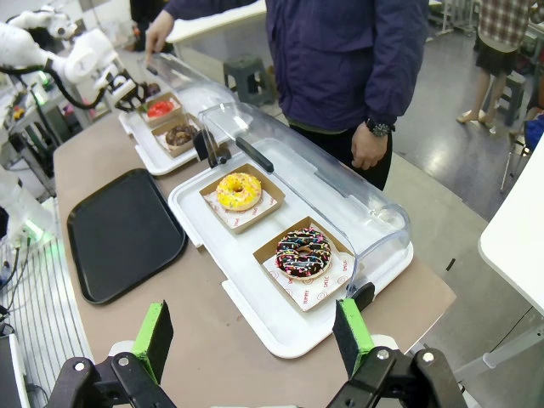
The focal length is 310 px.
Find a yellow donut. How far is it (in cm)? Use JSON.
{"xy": [239, 190], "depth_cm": 64.1}
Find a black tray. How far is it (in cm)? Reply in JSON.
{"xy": [125, 234], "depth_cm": 64.2}
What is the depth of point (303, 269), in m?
0.49
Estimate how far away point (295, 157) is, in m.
0.51
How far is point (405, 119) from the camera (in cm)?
219.9
